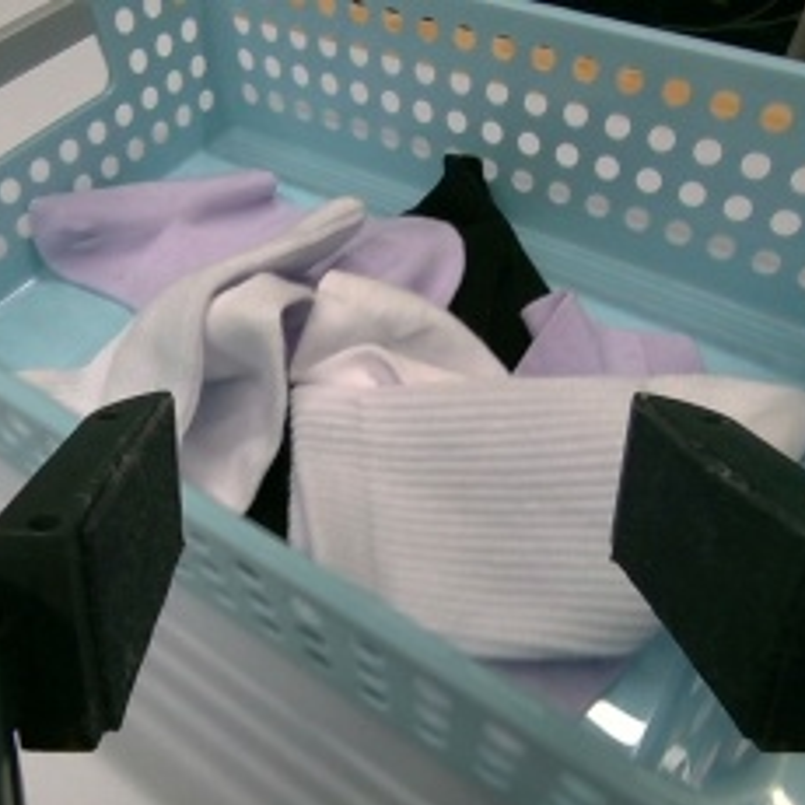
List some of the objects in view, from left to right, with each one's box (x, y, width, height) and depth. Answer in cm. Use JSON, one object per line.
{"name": "lavender sock", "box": [32, 172, 430, 140], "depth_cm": 30.2}
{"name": "black sock", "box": [245, 416, 45, 123], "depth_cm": 21.2}
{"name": "black sock", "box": [406, 154, 144, 214], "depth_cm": 24.7}
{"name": "lavender sock", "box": [483, 658, 147, 60], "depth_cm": 18.7}
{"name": "lavender sock", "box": [514, 290, 190, 88], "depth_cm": 23.6}

